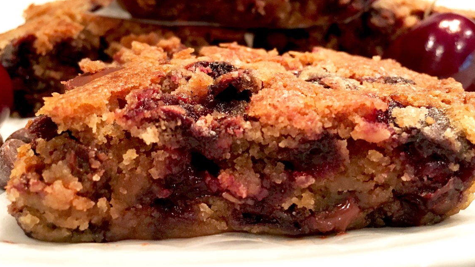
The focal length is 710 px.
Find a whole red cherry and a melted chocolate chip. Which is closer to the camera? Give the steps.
Whole red cherry: at (444, 49), depth ≈ 18.6 cm
Melted chocolate chip: at (88, 78), depth ≈ 13.5 cm
Compare the depths: 13.5 < 18.6
Answer: melted chocolate chip
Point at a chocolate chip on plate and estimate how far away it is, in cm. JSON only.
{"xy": [7, 160], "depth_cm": 13.9}
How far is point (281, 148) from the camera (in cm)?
12.1
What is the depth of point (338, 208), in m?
0.12
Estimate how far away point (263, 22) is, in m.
0.19
